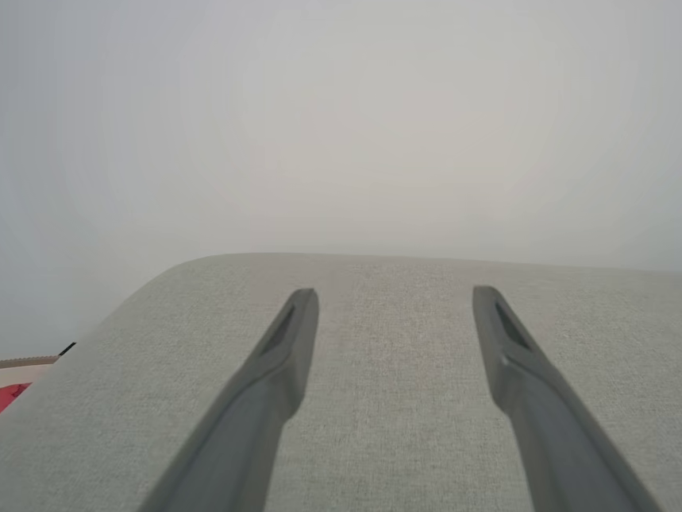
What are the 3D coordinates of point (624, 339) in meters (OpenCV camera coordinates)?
(0.223, 0.067, 0.280)

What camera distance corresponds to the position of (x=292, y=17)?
51.9 centimetres

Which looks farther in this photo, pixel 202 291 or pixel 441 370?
pixel 202 291

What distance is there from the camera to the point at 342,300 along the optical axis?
0.373 m

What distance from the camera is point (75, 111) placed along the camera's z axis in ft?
2.078

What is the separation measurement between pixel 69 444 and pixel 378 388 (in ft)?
0.683

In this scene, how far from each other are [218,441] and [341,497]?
0.621 feet

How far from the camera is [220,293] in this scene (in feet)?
1.381

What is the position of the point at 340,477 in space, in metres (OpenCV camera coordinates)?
(0.000, 0.128, 0.233)

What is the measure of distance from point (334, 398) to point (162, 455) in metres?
0.110

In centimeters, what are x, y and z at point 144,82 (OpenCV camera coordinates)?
(-28.5, -25.4, 59.4)

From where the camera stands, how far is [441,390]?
26.8 cm

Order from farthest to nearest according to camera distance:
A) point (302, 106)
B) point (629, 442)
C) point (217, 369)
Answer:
point (302, 106), point (217, 369), point (629, 442)

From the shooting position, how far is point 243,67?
0.562 metres

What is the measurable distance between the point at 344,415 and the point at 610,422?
0.565 feet

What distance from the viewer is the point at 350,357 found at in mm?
307

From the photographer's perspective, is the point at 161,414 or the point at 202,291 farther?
the point at 202,291

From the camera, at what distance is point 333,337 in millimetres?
329

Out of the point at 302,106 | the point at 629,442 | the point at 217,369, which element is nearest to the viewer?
the point at 629,442

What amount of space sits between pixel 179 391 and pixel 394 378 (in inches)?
6.21

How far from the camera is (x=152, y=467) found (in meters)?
0.259

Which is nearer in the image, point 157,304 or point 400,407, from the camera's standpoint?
point 400,407

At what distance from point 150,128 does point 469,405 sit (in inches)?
23.84
